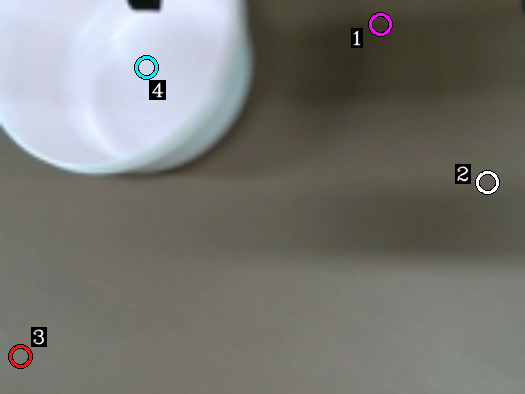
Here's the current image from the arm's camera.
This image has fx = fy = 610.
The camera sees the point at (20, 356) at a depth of 308 millimeters.
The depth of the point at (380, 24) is 283 millimeters.
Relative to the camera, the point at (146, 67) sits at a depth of 306 millimeters.
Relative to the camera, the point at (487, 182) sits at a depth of 253 millimeters.
